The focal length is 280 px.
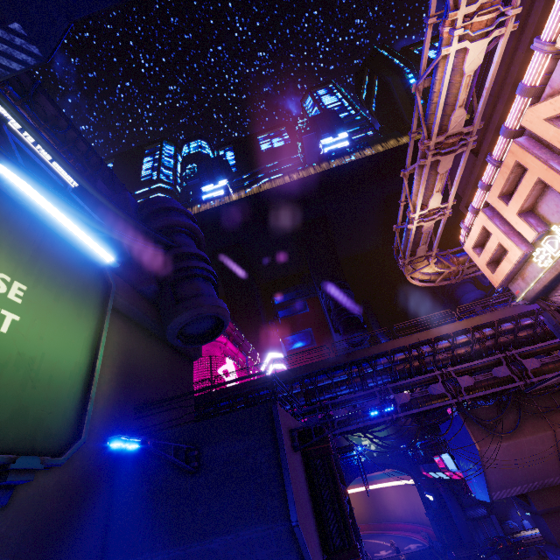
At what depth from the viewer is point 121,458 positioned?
27.0 feet

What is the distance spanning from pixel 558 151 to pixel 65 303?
716 inches

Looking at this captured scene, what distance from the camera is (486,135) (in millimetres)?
17578

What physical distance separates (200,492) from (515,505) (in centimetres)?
5873

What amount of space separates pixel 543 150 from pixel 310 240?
65.5 m

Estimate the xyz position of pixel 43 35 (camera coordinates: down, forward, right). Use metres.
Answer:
(-2.64, 3.03, -2.56)

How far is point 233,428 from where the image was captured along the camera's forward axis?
26.2 feet

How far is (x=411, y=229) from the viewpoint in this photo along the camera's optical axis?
19547 mm

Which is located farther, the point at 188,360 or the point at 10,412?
the point at 188,360

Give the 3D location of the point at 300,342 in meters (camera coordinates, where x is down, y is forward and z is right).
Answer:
(16.53, 74.00, 5.43)

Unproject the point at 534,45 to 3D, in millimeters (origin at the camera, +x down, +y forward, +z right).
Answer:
(-9308, 11094, 10071)

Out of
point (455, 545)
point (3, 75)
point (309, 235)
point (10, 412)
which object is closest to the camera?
point (3, 75)

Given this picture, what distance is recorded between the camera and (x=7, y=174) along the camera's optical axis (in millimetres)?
6344

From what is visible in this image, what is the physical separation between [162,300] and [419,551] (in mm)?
59118

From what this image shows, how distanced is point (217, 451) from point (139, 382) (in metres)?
4.37

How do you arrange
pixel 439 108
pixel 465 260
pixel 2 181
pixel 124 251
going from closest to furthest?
pixel 2 181 → pixel 124 251 → pixel 439 108 → pixel 465 260

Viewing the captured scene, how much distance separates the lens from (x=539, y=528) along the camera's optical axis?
73.9 feet

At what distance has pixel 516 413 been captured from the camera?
22531mm

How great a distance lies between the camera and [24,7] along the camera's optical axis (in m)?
2.86

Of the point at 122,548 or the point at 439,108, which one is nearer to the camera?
the point at 122,548

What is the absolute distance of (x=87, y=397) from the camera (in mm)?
7133

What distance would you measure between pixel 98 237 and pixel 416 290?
76.7m

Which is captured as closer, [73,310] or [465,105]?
[73,310]
